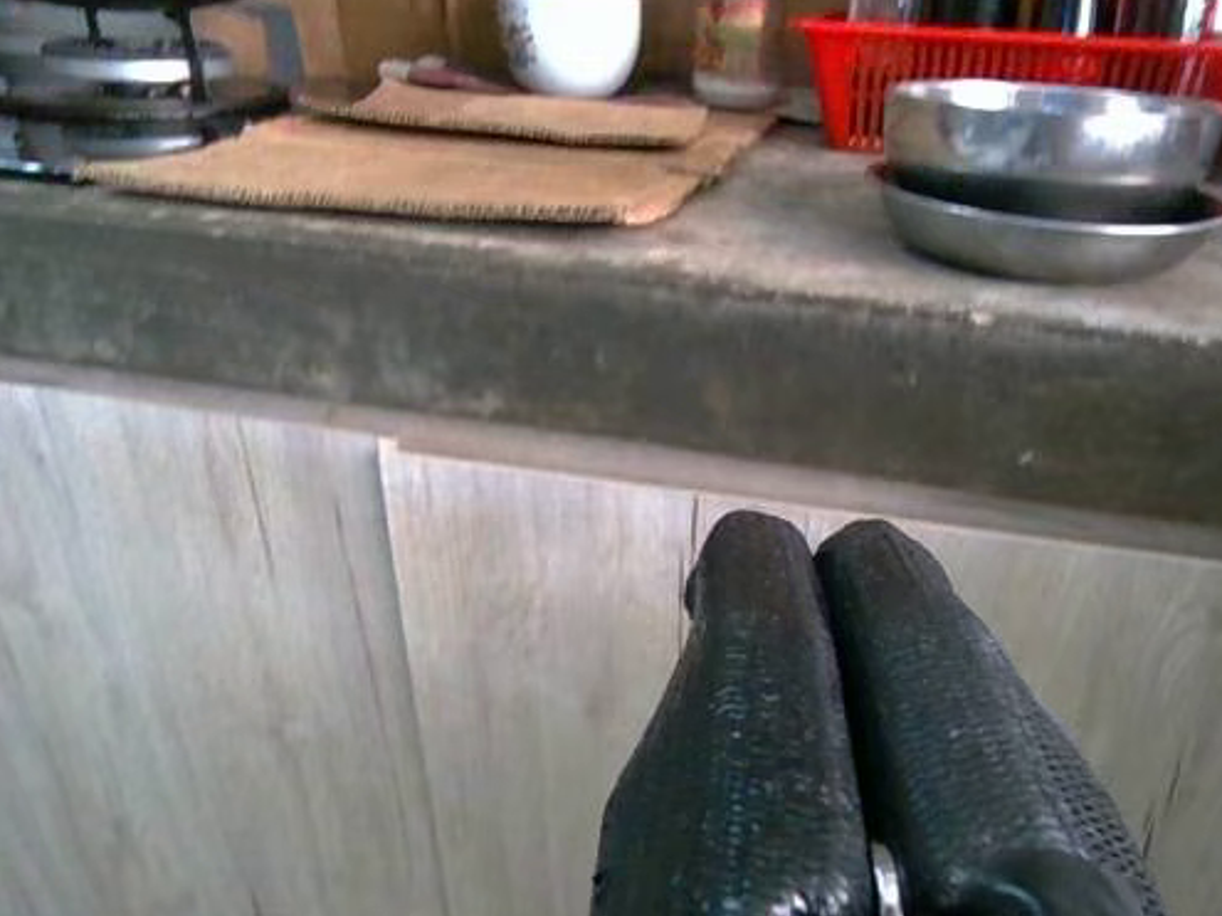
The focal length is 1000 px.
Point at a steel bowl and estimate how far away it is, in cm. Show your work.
Position in the image: (1084, 154)
Edges: (883, 136), (1210, 165)
Span in the image = sqrt((1210 - 883)^2 + (165 - 136)^2) = 328 px
Actual span: about 13.5 cm
Depth = focal length * actual span / span in the image = 1000 * 13.5 / 328 = 41.2 cm
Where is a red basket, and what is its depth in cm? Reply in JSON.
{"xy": [860, 60], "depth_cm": 65.2}
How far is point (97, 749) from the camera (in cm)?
62.8
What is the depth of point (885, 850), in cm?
6.1
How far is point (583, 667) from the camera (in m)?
0.493
